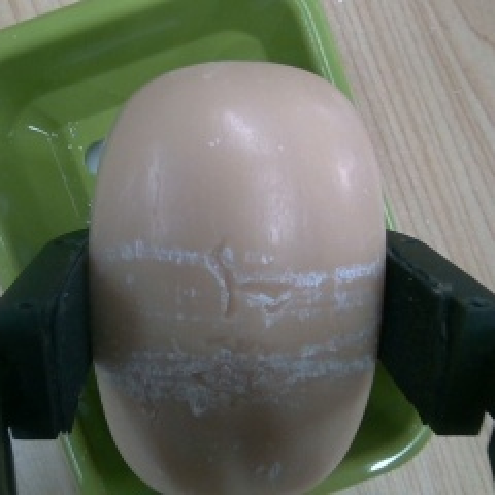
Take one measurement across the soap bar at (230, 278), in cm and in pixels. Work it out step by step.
Physical span ≈ 5.4 cm
Edge pixels: (89, 278), (382, 278)
Span in pixels = 382 - 89 = 293 px
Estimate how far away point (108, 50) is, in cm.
11.1
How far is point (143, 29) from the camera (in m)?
0.109
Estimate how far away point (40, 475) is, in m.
0.142
